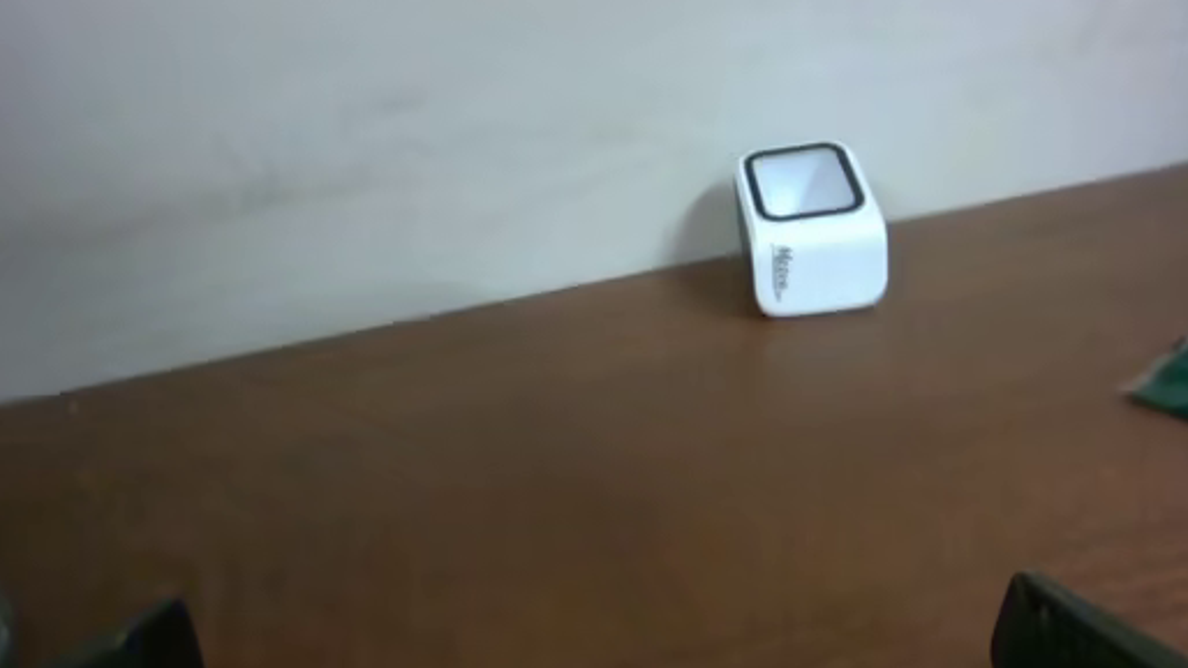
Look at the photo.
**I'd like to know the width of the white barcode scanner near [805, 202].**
8.8 centimetres

